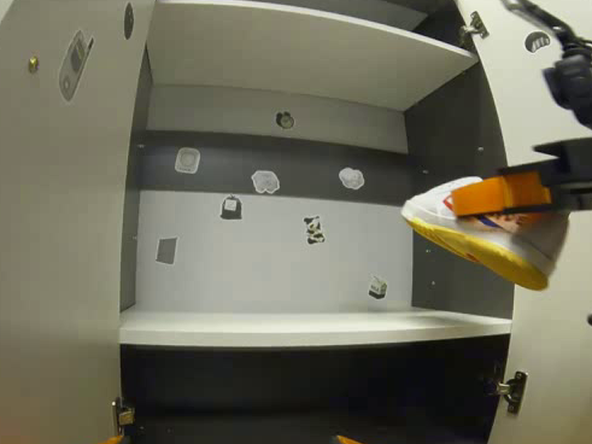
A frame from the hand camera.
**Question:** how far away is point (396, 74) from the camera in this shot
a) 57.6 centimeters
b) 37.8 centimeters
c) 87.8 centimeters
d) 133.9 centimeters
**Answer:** a)

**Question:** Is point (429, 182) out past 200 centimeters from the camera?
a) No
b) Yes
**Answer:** a)

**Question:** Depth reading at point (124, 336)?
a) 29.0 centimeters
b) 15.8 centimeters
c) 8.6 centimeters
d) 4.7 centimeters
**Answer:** a)

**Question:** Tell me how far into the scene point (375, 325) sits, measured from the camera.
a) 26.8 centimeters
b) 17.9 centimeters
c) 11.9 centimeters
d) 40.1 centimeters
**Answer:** d)

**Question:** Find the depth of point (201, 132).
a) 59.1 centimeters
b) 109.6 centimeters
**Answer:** a)

